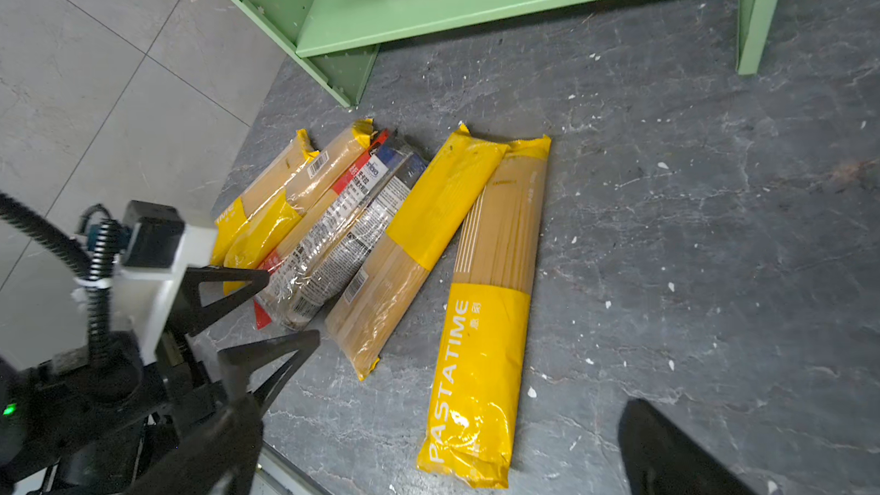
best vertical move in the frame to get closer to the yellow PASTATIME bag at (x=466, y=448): down
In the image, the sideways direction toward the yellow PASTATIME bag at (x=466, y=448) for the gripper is right.
